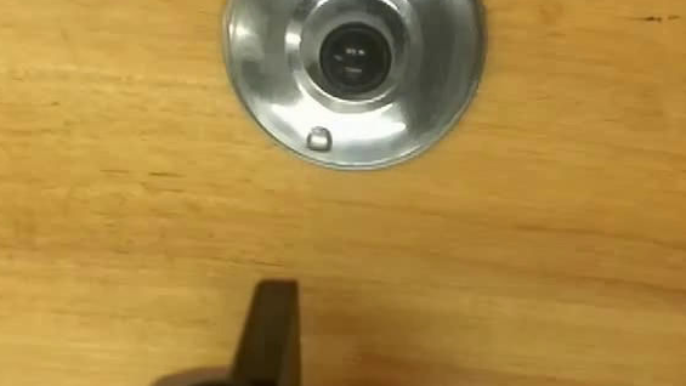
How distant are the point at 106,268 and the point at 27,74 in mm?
83

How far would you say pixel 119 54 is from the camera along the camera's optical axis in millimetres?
337

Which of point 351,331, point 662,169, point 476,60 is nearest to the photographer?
point 476,60

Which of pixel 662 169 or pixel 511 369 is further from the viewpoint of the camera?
pixel 511 369

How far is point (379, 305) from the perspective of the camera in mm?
370

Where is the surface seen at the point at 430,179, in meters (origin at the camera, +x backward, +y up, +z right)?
(-0.351, 0.005, 0.035)

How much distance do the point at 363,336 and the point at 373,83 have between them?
119 millimetres

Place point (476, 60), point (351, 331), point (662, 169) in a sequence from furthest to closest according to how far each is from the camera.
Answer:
point (351, 331), point (662, 169), point (476, 60)

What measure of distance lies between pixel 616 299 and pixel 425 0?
151mm

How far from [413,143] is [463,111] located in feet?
0.07

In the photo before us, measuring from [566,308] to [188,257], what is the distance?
0.16 m

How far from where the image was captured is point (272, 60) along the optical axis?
1.066ft

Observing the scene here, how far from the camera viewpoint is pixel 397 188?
0.35m

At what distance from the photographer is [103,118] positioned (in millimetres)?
346

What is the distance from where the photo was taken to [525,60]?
0.34 meters

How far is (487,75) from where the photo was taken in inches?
13.28

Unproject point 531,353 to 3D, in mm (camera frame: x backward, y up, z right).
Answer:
(-377, -69, 81)

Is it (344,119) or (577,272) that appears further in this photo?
(577,272)

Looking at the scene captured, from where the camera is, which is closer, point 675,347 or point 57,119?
point 57,119

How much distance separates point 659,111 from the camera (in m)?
0.34

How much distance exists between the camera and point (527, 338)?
0.37 metres

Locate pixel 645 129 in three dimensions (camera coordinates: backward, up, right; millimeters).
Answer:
(-343, 25, 118)
